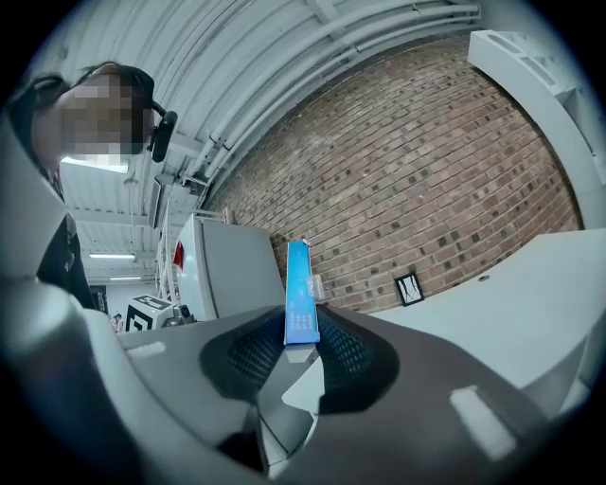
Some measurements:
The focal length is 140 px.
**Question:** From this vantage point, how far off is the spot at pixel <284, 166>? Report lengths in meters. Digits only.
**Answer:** 1.126

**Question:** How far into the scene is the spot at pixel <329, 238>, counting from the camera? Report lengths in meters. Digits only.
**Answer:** 0.886

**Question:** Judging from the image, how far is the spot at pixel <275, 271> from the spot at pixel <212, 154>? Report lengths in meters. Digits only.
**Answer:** 1.631

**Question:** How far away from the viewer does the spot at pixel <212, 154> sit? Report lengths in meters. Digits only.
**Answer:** 1.457

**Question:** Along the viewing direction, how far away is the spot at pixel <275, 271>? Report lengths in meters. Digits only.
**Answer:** 0.988

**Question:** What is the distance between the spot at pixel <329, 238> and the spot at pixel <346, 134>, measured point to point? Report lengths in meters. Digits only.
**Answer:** 0.718

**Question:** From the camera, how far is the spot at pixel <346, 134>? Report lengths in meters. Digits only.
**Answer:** 0.836

